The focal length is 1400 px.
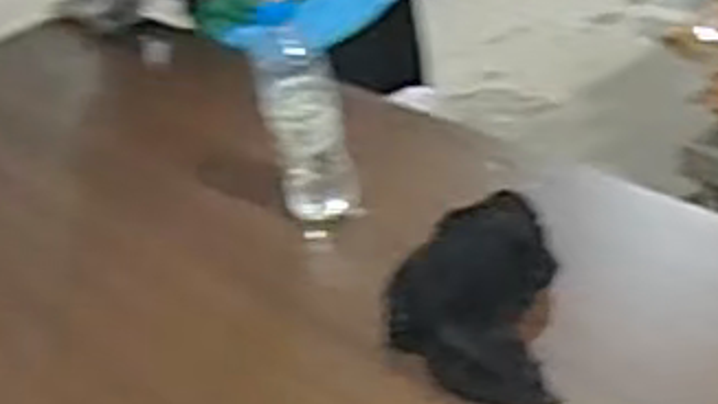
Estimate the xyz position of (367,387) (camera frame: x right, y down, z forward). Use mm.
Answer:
(7, 150, 1125)

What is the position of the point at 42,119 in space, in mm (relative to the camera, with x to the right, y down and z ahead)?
(-410, -107, 1837)

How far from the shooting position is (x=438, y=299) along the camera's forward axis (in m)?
1.120

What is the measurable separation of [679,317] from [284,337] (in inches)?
13.45

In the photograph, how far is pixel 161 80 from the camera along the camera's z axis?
74.39 inches

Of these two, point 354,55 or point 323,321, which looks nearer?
point 323,321

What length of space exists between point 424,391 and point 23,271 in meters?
0.471

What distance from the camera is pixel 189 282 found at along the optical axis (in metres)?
1.327

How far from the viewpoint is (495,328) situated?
3.624 feet

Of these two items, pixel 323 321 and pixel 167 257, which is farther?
pixel 167 257

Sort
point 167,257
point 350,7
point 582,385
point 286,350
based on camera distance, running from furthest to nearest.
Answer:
point 350,7 → point 167,257 → point 286,350 → point 582,385

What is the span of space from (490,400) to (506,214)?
0.200 metres

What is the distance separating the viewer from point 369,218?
1379mm

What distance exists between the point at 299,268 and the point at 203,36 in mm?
687

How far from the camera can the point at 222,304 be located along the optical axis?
129.3 cm

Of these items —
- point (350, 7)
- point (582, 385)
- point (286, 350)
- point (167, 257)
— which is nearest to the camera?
point (582, 385)

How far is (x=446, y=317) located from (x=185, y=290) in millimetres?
312

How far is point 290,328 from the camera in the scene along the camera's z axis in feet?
4.060

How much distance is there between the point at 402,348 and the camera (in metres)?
1.162

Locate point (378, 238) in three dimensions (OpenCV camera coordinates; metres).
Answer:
(0.019, 0.035, 1.357)

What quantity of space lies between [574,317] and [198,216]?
42.9 centimetres

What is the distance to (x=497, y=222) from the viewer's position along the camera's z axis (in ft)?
3.889

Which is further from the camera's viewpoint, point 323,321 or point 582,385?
point 323,321
